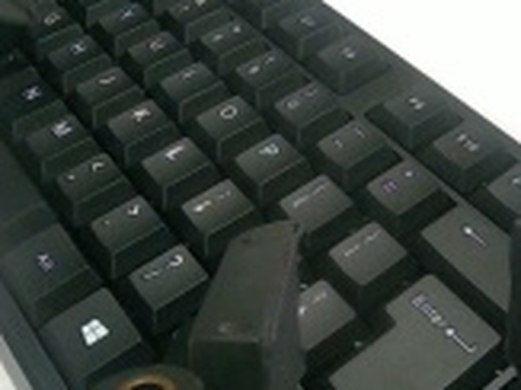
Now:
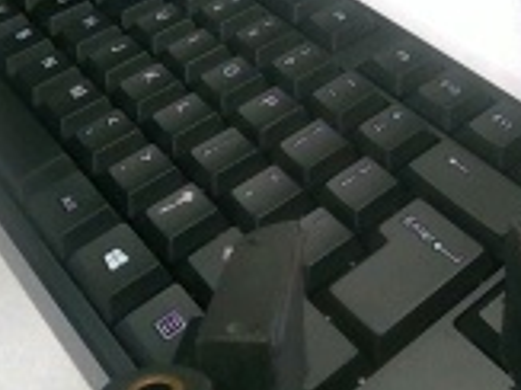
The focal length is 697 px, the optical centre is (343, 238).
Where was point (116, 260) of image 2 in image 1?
[94, 333]
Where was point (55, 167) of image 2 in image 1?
[33, 217]
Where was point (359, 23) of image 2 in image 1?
[370, 63]
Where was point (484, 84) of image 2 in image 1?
[504, 139]
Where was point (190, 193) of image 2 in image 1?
[179, 256]
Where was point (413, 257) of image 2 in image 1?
[423, 344]
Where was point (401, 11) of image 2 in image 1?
[413, 42]
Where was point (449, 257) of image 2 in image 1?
[462, 346]
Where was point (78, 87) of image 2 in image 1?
[61, 125]
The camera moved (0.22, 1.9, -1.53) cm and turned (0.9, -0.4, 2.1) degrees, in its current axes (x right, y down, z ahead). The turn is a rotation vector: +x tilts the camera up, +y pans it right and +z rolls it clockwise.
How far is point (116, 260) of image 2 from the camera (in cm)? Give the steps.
Match in image 1: (94, 333)
Lens distortion: small
With the camera's turn undone = (94, 333) rotated by (-0.9, 0.4, -2.1) degrees = (103, 353)
Parallax in y = 353 − 260 = 93 px
Pixels from centre = 353 − 238 = 115 px
Depth = (focal length × move down − pixels from centre × move ahead) / parallax = (697 × 1.9 − 115 × (-1.53)) / 93 = (1324.3 − (-175.95)) / 93 = 1500.25 / 93 = 16.1 cm
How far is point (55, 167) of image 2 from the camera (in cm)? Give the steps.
Match in image 1: (33, 217)
Lens distortion: small
With the camera's turn undone = (33, 217) rotated by (-0.9, 0.4, -2.1) degrees = (39, 239)
Parallax in y = 239 − 167 = 72 px
Pixels from centre = 239 − 238 = 1 px
Depth = (focal length × move down − pixels from centre × move ahead) / parallax = (697 × 1.9 − 1 × (-1.53)) / 72 = (1324.3 − (-1.53)) / 72 = 1325.83 / 72 = 18.4 cm
